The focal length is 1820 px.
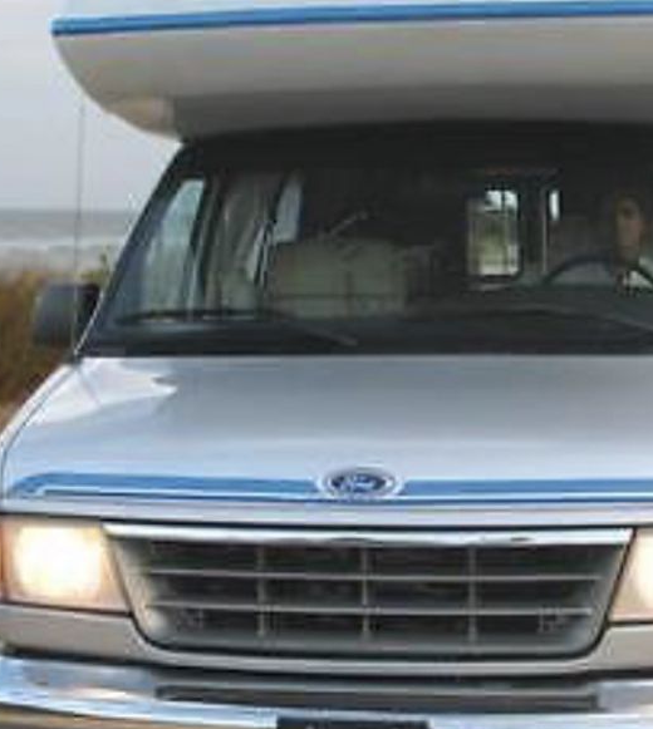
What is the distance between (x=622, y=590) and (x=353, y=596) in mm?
592

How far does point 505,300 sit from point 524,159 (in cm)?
55

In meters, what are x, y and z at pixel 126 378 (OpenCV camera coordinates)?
(-0.52, 0.04, 4.80)

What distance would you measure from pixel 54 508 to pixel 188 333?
3.33 ft

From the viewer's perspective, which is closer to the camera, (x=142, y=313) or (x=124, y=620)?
(x=124, y=620)

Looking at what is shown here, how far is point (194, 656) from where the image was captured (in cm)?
413

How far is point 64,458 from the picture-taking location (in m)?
4.22

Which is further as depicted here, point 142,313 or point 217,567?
point 142,313

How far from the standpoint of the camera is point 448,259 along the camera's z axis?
5.22 meters

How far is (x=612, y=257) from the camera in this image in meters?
5.20

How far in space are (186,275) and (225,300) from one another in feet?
0.57

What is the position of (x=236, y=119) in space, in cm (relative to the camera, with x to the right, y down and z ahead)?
(-27, -73, 546)

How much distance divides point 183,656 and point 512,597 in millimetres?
758

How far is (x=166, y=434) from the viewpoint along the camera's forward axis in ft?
14.0

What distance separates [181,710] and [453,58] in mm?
1829

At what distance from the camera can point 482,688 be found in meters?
4.02

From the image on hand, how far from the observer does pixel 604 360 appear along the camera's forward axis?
4.73 metres

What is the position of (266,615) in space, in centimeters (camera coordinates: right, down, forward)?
(-13, 56, 410)

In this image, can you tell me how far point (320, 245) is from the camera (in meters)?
5.33

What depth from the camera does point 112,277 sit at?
17.7 ft
